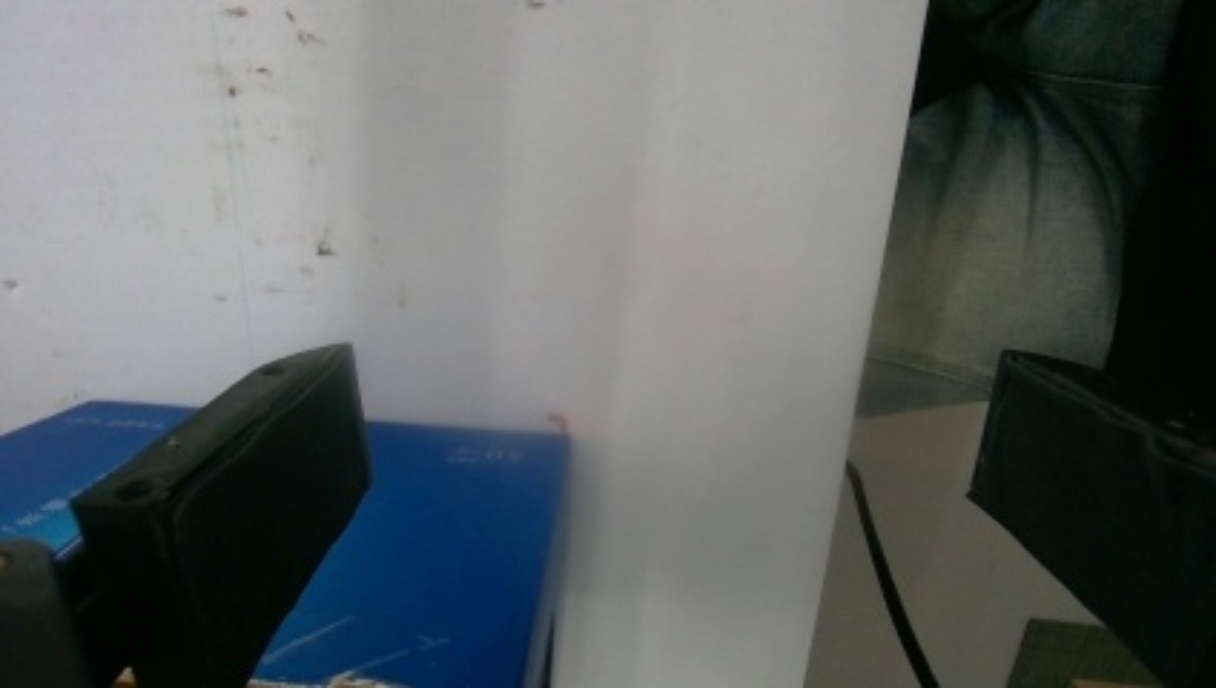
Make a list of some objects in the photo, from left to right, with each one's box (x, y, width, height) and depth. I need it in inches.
- blue box: [0, 401, 571, 287], 8.1 in
- white board: [0, 0, 923, 688], 11.1 in

